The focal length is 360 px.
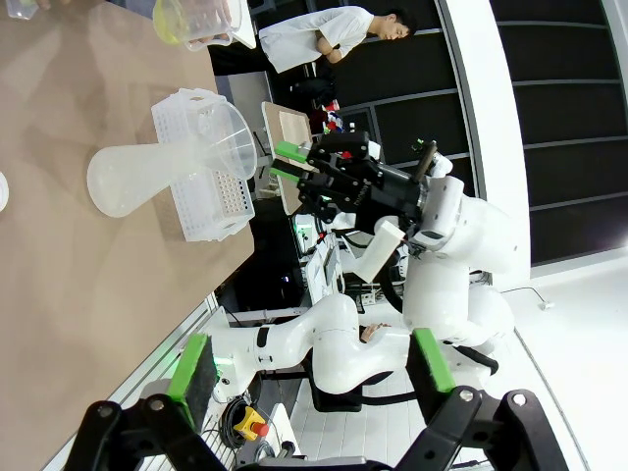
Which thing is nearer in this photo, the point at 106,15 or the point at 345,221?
the point at 106,15

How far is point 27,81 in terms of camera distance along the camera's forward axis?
0.303 meters

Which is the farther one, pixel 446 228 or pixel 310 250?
pixel 310 250

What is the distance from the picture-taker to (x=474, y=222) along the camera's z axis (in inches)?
16.11

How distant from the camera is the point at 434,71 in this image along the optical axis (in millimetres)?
4184

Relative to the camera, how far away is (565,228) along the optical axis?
4114 mm

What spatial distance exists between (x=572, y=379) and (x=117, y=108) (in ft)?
11.884

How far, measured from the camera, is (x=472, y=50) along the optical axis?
374.8 cm

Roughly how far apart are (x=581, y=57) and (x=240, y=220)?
5323 mm

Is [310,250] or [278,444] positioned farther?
[310,250]

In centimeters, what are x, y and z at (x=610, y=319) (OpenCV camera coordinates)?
(332.4, 87.0, 289.4)

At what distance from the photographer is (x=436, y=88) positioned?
4.237 meters

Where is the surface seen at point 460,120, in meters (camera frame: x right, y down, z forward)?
(1.969, -1.618, 4.284)

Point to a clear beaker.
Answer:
(196, 20)

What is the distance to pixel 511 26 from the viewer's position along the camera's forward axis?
355.0 cm

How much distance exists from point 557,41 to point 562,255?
302.9 centimetres

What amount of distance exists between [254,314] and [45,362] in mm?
1886

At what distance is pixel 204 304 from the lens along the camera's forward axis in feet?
3.010
